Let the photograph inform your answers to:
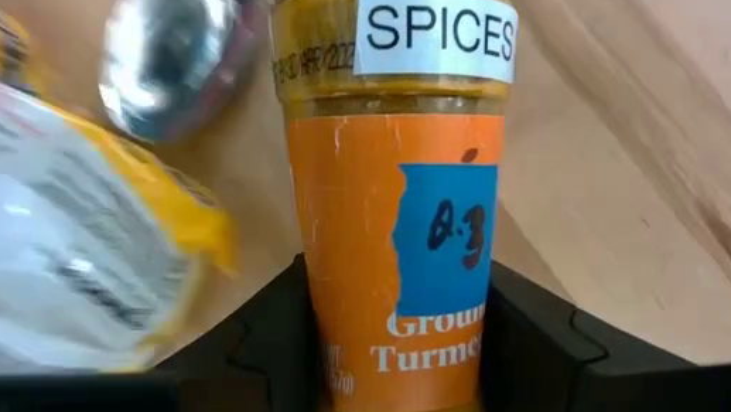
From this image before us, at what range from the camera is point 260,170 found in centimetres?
13.4

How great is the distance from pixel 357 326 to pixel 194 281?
50 mm

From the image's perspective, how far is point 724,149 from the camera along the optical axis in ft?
0.384

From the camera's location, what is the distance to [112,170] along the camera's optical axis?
10.0cm

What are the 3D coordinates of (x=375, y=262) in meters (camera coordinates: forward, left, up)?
(0.072, -0.001, -0.009)

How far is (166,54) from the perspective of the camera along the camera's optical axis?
0.112 metres

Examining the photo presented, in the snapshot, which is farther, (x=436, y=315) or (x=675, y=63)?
(x=675, y=63)

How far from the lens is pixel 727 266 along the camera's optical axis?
12.0 cm

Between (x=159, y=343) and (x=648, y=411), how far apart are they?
0.105 meters

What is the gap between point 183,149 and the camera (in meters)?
0.136

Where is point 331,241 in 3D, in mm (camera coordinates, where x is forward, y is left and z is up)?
(75, 6, -6)

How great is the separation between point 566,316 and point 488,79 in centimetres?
4.1

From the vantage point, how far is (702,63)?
0.381 ft

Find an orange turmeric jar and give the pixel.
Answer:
[392,231]

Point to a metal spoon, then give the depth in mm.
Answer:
(174,40), 113 mm

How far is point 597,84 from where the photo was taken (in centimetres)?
12.0

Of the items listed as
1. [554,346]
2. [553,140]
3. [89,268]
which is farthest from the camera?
[553,140]

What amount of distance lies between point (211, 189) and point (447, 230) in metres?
0.087

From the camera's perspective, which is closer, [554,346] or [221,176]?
[554,346]
